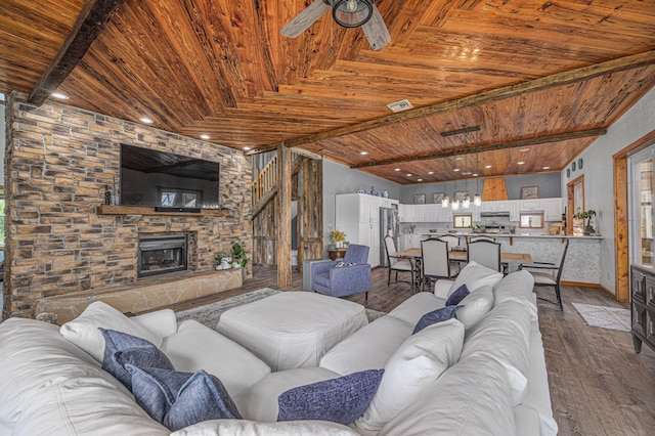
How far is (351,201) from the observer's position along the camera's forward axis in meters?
6.70

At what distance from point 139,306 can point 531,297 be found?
452 cm

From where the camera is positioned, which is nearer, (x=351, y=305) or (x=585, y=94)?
(x=351, y=305)

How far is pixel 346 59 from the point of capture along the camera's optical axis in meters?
2.60

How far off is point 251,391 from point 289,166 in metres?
4.40

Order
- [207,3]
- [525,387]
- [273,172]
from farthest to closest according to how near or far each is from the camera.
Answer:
1. [273,172]
2. [207,3]
3. [525,387]

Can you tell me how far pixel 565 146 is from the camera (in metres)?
5.54

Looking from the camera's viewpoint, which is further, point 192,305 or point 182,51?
point 192,305

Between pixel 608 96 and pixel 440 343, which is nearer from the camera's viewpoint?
pixel 440 343

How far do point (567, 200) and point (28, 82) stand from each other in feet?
33.9

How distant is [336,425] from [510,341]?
888mm

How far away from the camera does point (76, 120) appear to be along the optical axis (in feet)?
12.1

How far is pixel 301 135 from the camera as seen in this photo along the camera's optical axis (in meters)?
4.94

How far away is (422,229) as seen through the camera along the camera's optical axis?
9.77m

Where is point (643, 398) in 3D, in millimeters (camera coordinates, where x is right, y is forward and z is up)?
(2264, 2008, -1295)

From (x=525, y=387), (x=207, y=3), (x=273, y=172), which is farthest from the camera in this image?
(x=273, y=172)

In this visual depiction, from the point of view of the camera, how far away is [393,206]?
834 centimetres

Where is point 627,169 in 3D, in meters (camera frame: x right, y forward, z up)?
(4.37, 4.07, 0.71)

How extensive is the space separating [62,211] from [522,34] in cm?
530

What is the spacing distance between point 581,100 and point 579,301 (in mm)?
2920

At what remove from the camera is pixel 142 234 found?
4379mm

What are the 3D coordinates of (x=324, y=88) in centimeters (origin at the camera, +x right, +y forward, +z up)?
(-3, 315, 146)

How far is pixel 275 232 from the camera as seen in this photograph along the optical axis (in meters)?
7.40
